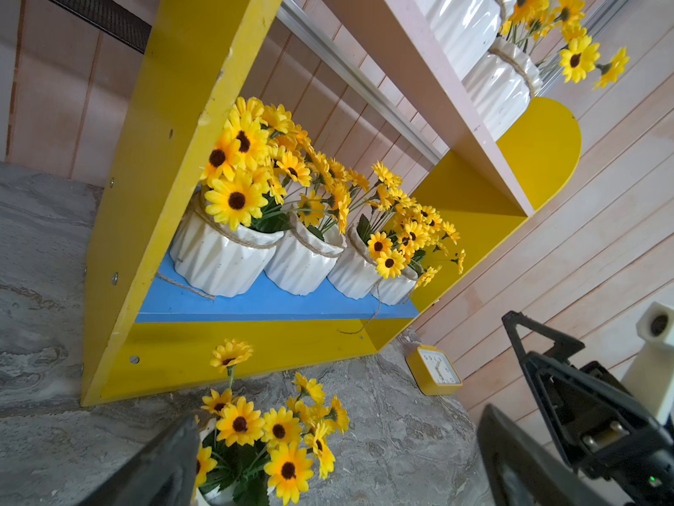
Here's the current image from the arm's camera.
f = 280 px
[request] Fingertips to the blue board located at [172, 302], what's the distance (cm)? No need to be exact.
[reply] 21 centimetres.
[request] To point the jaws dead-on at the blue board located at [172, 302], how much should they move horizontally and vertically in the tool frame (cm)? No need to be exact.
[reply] Left: 14 centimetres, down: 5 centimetres.
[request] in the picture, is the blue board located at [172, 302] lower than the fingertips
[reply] No.
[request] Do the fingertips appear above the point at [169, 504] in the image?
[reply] Yes.
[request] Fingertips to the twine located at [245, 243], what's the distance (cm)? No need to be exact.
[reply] 19 centimetres.
